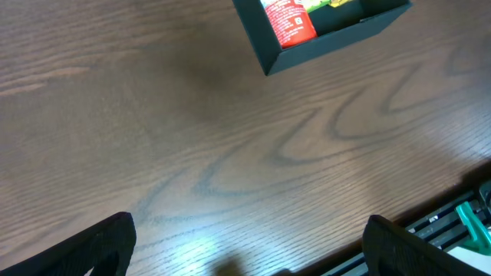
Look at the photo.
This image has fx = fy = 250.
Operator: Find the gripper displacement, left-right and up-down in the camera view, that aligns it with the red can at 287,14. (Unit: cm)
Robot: right: 5.0 centimeters, up: 7.5 centimeters
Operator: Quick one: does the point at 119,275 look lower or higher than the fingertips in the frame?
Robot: lower
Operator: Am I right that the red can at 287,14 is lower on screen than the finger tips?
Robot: no
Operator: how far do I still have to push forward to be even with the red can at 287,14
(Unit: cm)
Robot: 27.7 centimeters
